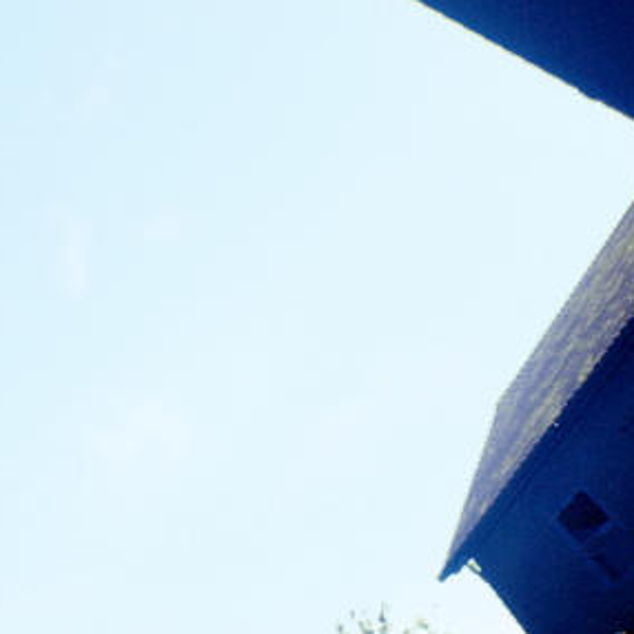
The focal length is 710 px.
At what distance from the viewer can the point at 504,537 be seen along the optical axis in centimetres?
1384

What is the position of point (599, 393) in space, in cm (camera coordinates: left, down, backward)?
(-450, 138, -1234)

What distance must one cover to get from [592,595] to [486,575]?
7.59 feet

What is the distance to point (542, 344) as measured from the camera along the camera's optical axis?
18946 millimetres

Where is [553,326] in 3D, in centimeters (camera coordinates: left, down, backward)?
(-568, 45, -1883)

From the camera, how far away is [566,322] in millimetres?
17223

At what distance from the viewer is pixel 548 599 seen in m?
13.0

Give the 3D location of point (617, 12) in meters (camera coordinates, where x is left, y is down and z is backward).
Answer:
(-0.30, -0.30, -0.83)

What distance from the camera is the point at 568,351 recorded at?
1494 centimetres

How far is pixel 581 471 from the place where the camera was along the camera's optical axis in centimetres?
1256

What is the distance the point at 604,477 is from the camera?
40.1ft

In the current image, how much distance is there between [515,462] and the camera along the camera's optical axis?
541 inches

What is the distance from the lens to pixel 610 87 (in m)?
0.83
